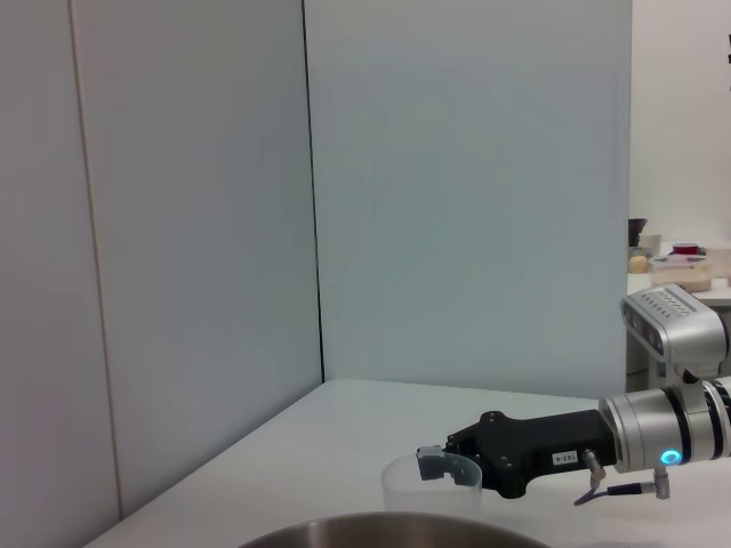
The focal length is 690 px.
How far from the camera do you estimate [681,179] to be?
2.384m

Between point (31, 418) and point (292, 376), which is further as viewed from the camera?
point (292, 376)

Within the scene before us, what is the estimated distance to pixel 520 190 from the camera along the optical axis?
851mm

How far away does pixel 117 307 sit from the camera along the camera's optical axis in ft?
1.967

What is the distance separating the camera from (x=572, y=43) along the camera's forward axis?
2.631ft

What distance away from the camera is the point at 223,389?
750 mm

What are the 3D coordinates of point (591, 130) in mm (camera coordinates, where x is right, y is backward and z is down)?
(270, -813, -170)

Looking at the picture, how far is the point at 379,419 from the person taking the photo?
812 millimetres

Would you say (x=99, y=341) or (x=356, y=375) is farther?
(x=356, y=375)

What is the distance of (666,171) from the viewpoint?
2397mm

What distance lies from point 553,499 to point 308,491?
215mm

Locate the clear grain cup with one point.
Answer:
(430,488)

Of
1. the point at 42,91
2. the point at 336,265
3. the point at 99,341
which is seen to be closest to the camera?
the point at 42,91

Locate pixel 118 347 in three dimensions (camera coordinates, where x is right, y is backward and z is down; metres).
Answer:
(-0.206, -0.603, 0.061)

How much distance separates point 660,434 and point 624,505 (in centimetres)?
14.9

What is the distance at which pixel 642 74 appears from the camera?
7.765ft

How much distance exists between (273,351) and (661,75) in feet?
6.623

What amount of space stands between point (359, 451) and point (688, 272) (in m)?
1.315
